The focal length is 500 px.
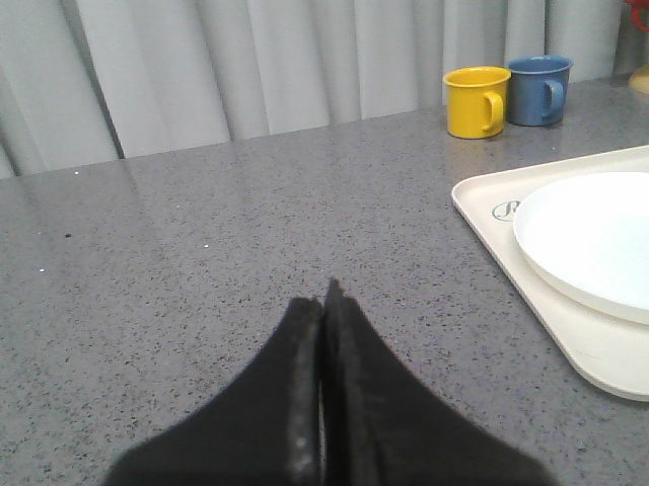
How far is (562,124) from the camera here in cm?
61.3

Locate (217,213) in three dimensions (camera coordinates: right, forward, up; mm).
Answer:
(-115, 529, 8)

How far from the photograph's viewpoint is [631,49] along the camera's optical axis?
0.734 meters

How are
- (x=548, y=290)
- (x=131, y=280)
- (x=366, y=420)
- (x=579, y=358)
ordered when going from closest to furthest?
(x=366, y=420) → (x=579, y=358) → (x=548, y=290) → (x=131, y=280)

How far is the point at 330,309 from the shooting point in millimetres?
116

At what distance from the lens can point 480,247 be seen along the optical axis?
0.411m

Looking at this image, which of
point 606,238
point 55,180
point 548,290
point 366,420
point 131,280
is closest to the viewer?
point 366,420

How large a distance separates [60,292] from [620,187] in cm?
49.5

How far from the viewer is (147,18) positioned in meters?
0.620

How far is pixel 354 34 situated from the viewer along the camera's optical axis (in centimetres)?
66.9

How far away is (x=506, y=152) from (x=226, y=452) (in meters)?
0.560

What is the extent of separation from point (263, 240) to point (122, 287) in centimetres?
12.8

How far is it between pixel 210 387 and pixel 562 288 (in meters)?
0.241

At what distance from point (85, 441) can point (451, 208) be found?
34.6 cm

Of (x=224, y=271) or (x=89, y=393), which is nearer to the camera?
(x=89, y=393)

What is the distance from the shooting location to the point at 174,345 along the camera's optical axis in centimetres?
35.7

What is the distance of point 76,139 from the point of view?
68.9 cm

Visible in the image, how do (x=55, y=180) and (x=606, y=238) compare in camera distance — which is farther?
(x=55, y=180)

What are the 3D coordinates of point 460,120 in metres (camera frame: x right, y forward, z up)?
(0.165, 0.608, 0.122)

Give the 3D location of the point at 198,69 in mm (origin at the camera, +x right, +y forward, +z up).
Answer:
(-168, 659, 200)

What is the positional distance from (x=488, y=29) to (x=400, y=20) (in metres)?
0.128

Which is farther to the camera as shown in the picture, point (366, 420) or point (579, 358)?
point (579, 358)

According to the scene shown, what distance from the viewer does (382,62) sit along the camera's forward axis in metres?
0.688
